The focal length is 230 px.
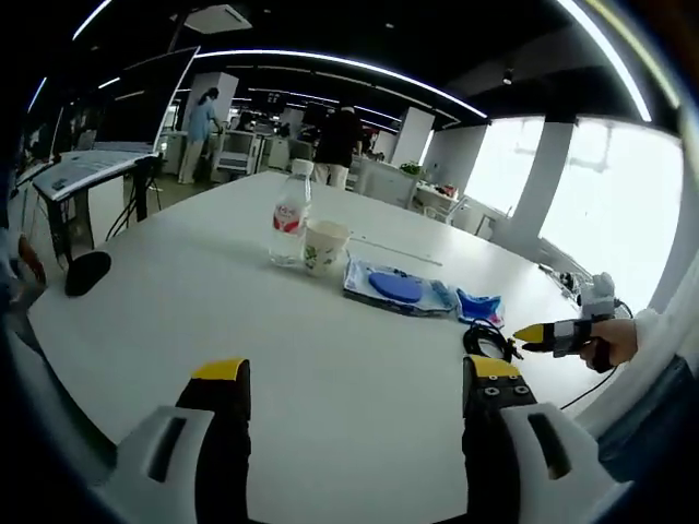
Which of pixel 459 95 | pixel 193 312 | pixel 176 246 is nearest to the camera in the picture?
pixel 193 312

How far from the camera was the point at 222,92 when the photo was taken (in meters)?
3.56

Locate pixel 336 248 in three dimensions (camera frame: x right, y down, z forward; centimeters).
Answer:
(-3.1, -1.7, 36.2)

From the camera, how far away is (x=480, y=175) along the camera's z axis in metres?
3.73

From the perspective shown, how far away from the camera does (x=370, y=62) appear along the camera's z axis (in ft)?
9.97

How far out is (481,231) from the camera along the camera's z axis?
2.98 metres

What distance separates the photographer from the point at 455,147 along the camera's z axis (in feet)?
15.53

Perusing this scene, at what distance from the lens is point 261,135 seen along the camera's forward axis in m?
2.83

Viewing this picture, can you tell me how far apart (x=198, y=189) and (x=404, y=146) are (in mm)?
4785

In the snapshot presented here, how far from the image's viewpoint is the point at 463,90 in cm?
301.3

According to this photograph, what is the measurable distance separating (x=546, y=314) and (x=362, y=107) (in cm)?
628.7

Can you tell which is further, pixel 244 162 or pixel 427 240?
pixel 244 162

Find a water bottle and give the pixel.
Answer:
[291,218]

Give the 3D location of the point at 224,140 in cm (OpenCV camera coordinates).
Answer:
(-166.9, -150.6, 227.9)

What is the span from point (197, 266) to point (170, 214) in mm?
243

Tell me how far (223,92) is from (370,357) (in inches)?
237.61

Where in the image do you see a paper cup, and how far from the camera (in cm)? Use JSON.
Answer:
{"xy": [326, 247], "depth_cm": 35.4}

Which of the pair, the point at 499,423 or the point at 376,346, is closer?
the point at 499,423

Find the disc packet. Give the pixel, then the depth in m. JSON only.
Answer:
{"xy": [395, 288], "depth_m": 0.406}

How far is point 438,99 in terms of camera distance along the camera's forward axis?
4.07 metres
